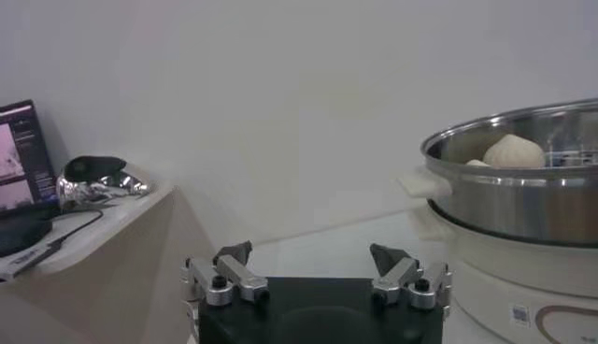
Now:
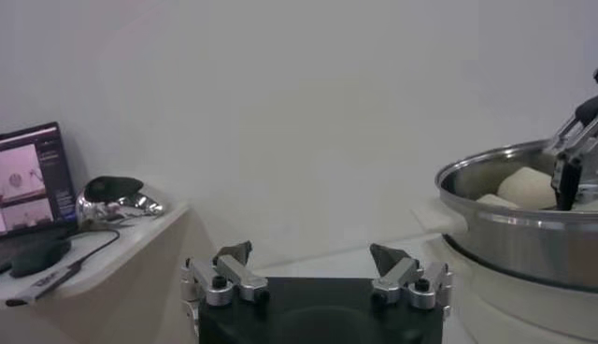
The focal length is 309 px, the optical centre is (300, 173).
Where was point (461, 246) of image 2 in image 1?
[445, 211]
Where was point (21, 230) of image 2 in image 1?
[1, 213]
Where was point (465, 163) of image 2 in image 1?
[451, 132]
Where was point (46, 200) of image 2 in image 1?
[24, 182]
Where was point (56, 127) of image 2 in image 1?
[31, 106]
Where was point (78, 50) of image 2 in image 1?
[48, 21]
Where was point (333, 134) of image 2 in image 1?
[319, 108]
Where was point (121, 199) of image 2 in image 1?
[104, 179]
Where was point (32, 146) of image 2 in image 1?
[6, 126]
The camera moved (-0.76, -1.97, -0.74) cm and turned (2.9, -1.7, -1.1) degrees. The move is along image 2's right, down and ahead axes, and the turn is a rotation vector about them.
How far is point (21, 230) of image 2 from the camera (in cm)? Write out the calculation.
In image 1: (1, 213)
Lens distortion: small
With the camera's turn undone = (1, 213) rotated by (-2.9, 1.7, 1.1) degrees = (15, 222)
Parallax in y = 222 − 230 = -8 px, too small to triangulate
Estimated depth ≈ 72.7 cm
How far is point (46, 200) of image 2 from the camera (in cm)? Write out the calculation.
In image 1: (24, 182)
Lens distortion: small
With the camera's turn undone = (24, 182) rotated by (-2.9, 1.7, 1.1) degrees = (39, 192)
Parallax in y = 192 − 200 = -8 px, too small to triangulate
Estimated depth ≈ 72.3 cm
